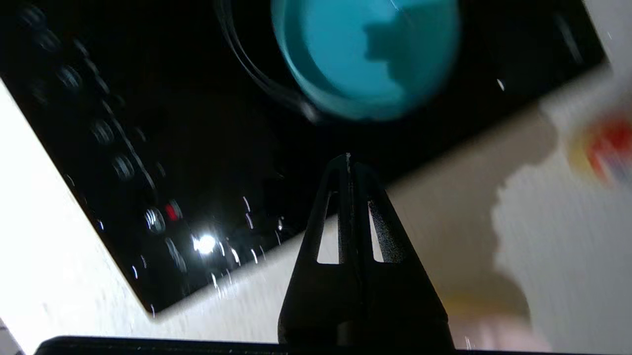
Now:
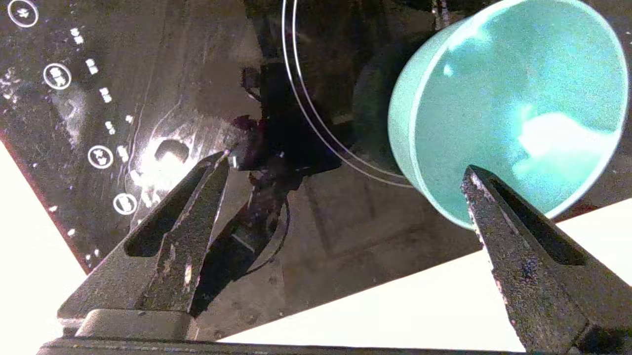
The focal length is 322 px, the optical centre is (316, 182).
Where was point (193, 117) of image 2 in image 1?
[157, 91]
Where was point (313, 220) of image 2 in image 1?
[268, 160]
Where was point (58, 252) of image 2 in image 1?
[68, 220]
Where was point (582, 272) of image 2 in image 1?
on the gripper
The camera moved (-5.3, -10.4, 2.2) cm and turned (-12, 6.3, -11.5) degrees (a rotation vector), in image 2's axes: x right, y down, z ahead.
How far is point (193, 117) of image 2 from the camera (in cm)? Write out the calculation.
Match in image 1: (157, 91)
Lens distortion: small
Without the rotation = (157, 91) rotated by (12, -6.3, 11.5) degrees = (124, -37)
Disparity in y = -37 - 117 = -154 px
Pixels from centre = -37 - 182 = -219 px
Depth = (focal length × move down - pixels from centre × move ahead) / disparity = (322 × (-10.4) - (-219) × 2.2) / (-154) = (-3348.8 - (-481.8)) / (-154) = -2867 / (-154) = 18.6 cm
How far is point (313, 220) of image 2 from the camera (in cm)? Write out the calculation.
Match in image 1: (268, 160)
Lens distortion: small
Without the rotation = (268, 160) rotated by (12, -6.3, 11.5) degrees = (241, 76)
Disparity in y = 76 - 220 = -144 px
Pixels from centre = 76 - 182 = -106 px
Depth = (focal length × move down - pixels from centre × move ahead) / disparity = (322 × (-10.4) - (-106) × 2.2) / (-144) = (-3348.8 - (-233.2)) / (-144) = -3115.6 / (-144) = 21.6 cm
